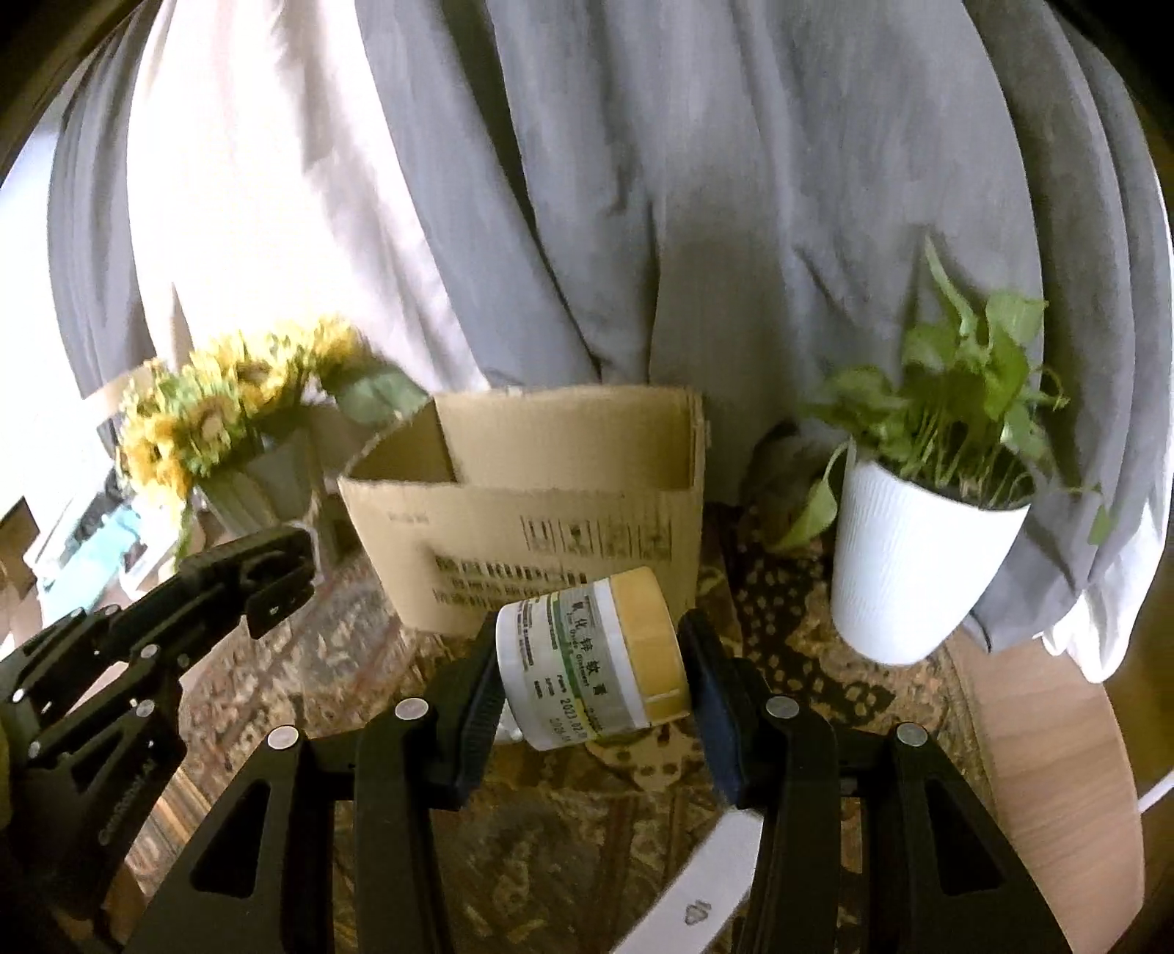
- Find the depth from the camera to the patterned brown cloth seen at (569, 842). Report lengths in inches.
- ~7.8 in
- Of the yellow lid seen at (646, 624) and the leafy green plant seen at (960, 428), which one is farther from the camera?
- the leafy green plant
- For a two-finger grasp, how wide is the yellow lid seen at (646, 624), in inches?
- ~0.4 in
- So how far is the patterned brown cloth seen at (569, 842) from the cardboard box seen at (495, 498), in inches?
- ~7.8 in
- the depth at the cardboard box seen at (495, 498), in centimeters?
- ~23.5 cm
